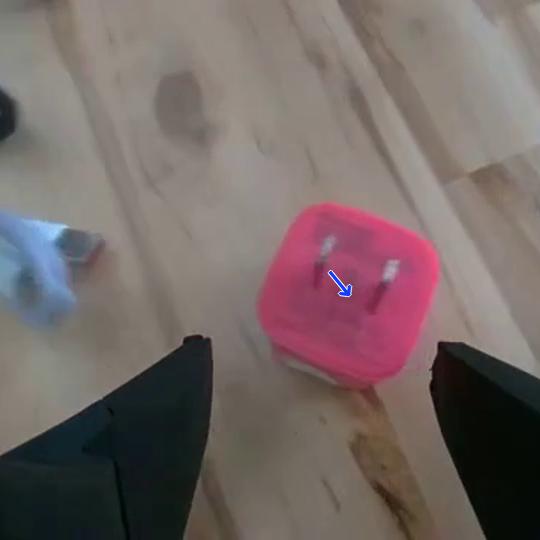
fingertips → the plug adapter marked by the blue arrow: 0.6 inches.
